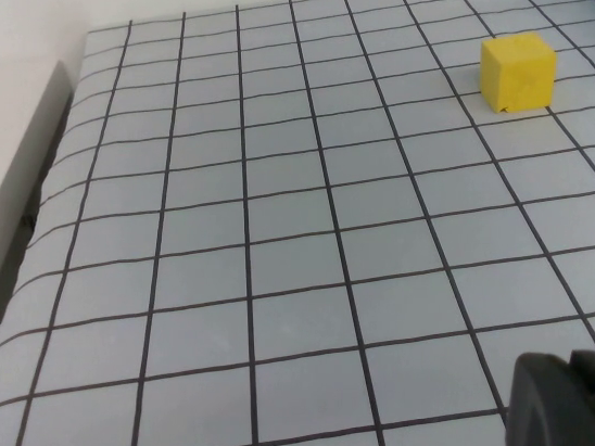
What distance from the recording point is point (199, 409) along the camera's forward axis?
0.947ft

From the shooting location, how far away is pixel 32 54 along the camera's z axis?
669 mm

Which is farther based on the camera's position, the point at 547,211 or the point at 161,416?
the point at 547,211

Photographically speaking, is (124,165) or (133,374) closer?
(133,374)

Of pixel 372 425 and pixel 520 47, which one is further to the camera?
pixel 520 47

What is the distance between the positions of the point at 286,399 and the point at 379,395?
4.0 cm

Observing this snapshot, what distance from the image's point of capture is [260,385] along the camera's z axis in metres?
0.295

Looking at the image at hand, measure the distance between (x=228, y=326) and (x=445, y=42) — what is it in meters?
0.328

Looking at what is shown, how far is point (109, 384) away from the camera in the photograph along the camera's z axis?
1.002 feet

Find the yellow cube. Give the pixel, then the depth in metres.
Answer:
(516, 71), 0.422 metres

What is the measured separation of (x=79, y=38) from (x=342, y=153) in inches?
14.25

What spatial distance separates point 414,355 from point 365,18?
0.382 metres

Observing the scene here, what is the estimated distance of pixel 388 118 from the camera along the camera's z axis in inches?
18.02

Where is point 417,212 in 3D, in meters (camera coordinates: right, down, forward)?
(0.068, -0.006, 0.375)

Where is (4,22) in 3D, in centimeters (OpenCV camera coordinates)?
(-28.1, -19.3, 64.8)

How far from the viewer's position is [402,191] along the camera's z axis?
0.391m

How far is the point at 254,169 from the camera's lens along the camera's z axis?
0.429 meters

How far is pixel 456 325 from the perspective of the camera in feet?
1.009
